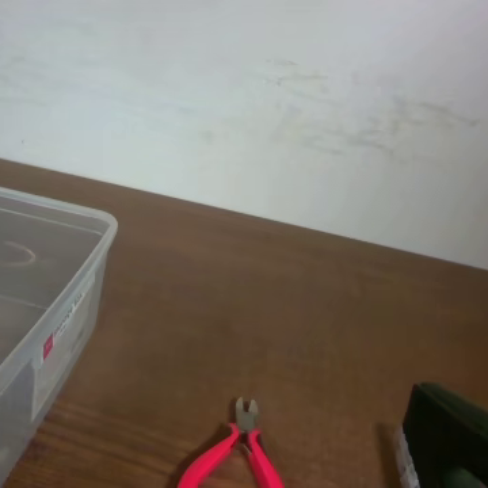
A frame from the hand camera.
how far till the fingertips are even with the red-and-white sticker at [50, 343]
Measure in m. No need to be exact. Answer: ~0.13 metres
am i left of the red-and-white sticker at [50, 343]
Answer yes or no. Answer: no
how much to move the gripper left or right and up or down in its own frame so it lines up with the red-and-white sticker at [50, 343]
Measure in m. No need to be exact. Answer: left: 0.08 metres; down: 0.08 metres
